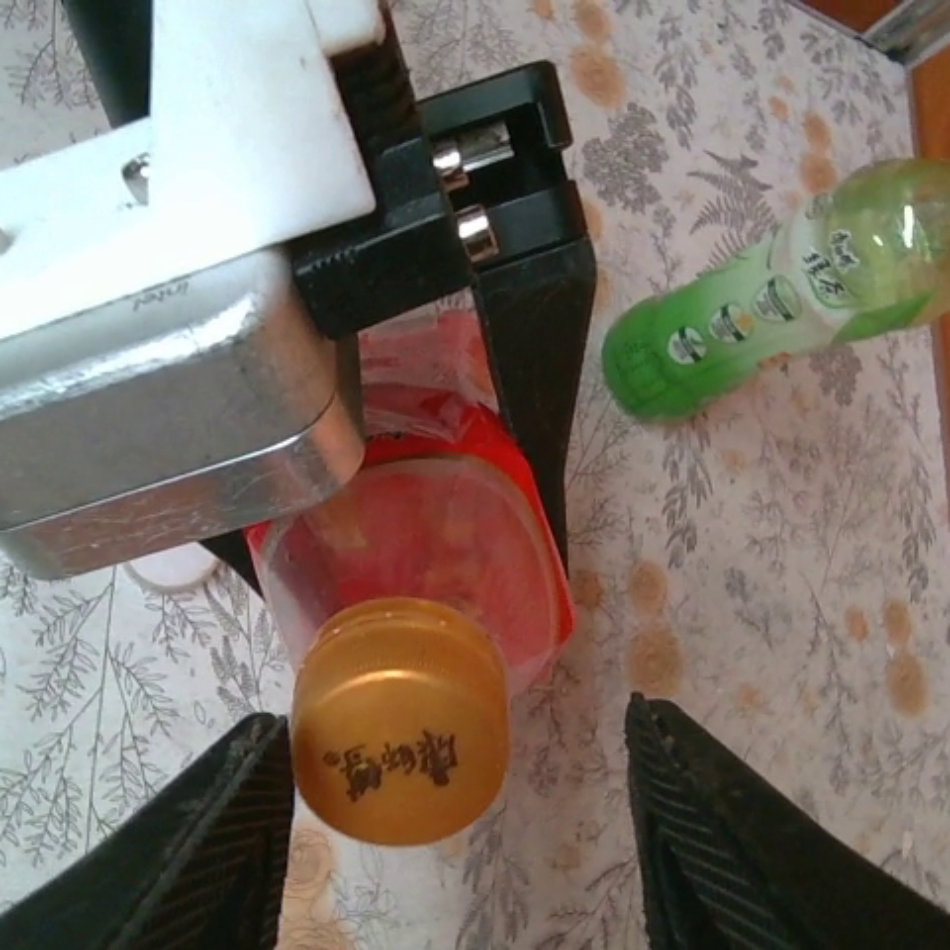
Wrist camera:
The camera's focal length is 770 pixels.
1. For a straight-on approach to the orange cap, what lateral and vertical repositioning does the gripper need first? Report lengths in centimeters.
left by 0.8 cm and up by 0.1 cm
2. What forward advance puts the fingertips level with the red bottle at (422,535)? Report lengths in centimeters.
4.1 cm
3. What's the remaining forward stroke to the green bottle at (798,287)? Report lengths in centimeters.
24.1 cm
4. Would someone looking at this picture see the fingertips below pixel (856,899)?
nope
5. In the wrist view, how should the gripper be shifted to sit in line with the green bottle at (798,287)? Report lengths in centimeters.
right by 14.0 cm and up by 0.2 cm
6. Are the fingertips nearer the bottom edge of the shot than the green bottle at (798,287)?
yep
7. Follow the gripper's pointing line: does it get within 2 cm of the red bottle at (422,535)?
yep
